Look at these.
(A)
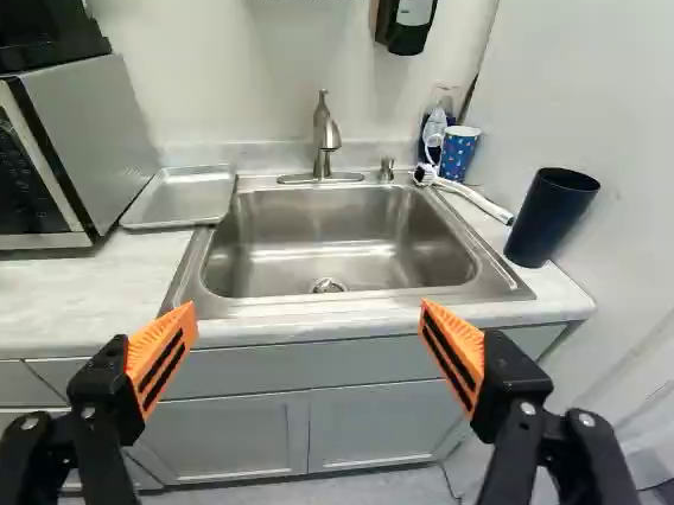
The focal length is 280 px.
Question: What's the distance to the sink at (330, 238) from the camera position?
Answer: 87.3 cm

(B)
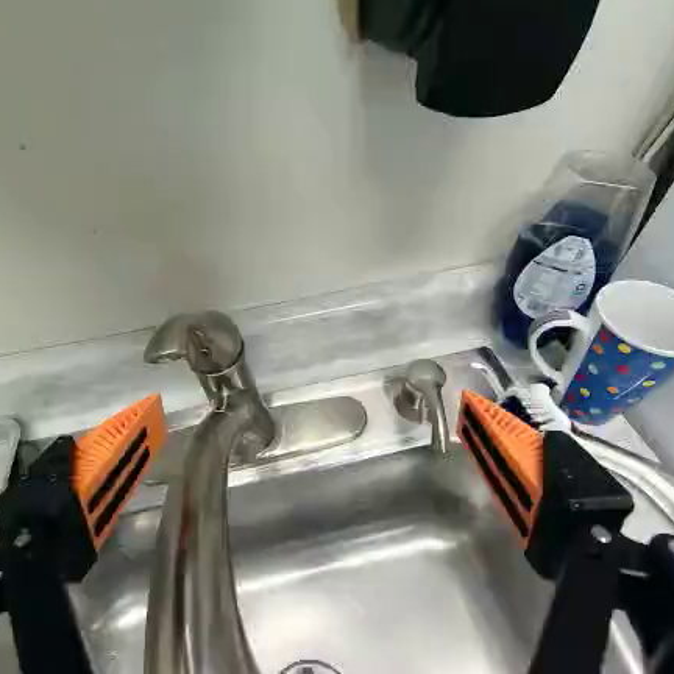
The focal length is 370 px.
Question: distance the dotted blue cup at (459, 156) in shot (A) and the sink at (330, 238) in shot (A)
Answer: 41.4 cm

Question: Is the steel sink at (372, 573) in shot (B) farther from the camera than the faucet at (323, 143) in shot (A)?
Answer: nope

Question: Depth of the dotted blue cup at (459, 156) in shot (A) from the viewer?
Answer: 73.5 cm

